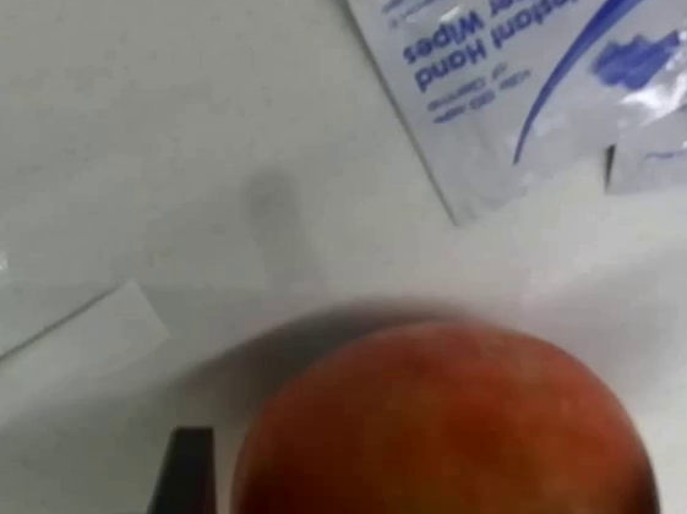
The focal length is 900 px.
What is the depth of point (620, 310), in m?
0.187
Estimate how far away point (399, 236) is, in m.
0.168
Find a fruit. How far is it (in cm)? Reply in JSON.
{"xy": [445, 506], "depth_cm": 13.2}
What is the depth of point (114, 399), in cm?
17.4
